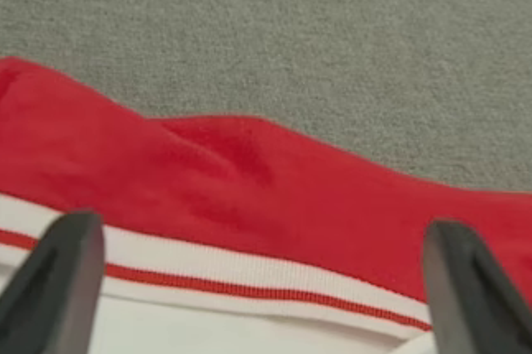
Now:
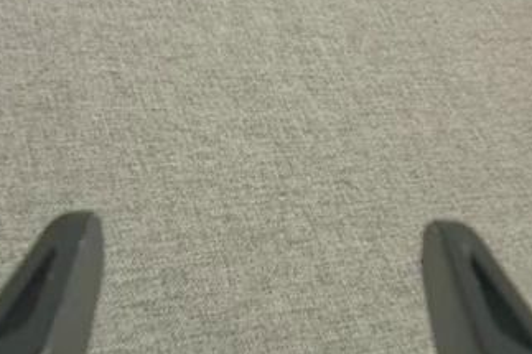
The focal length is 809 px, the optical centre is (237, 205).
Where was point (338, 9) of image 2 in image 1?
[460, 42]
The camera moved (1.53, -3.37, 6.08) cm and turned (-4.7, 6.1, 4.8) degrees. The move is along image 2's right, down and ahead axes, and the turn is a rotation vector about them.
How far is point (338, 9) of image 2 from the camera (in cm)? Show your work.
Same point in image 1: (460, 42)
Lens distortion: small
Without the rotation = (460, 42) rotated by (4.7, -6.1, -4.8) degrees = (356, -38)
Shift in y = -38 - 9 = -47 px
Pixels from centre = -38 - 205 = -243 px
Depth = (focal length * move down - pixels from centre * move ahead) / shift = (809 * (-3.37) - (-243) * 6.08) / (-47) = (-2726.33 - (-1477.44)) / (-47) = -1248.89 / (-47) = 26.6 cm
